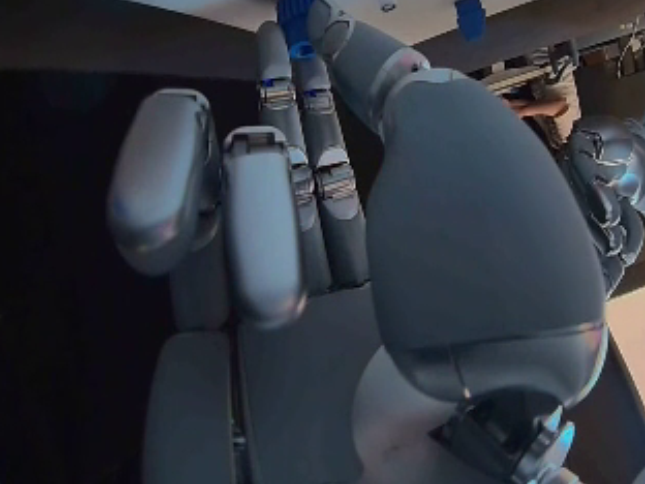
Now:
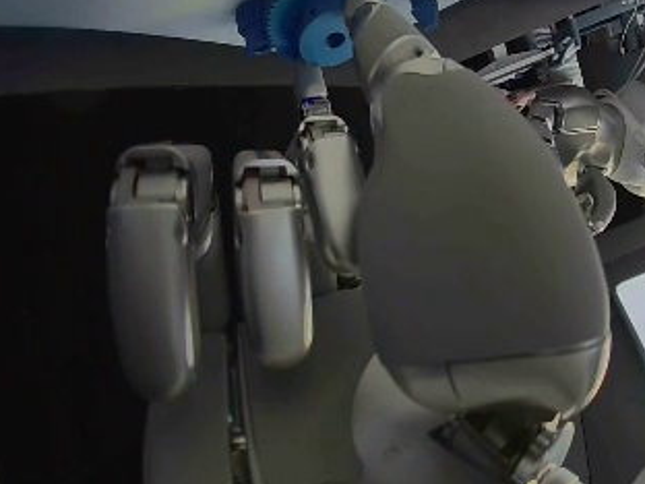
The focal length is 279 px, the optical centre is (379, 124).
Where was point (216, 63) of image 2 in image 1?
[232, 53]
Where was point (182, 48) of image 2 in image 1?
[199, 32]
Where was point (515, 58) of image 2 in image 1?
[512, 74]
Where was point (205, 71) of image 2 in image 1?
[218, 62]
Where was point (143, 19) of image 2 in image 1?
out of view
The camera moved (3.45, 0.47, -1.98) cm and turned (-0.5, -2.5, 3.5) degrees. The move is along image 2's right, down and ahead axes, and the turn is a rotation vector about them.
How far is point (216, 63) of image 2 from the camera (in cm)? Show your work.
In image 1: (232, 53)
Lens distortion: too large to triangulate
Depth by eye ~ 19.7 cm
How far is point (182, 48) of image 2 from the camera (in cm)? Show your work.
In image 1: (199, 32)
Lens distortion: too large to triangulate
Depth by eye ~ 15.4 cm
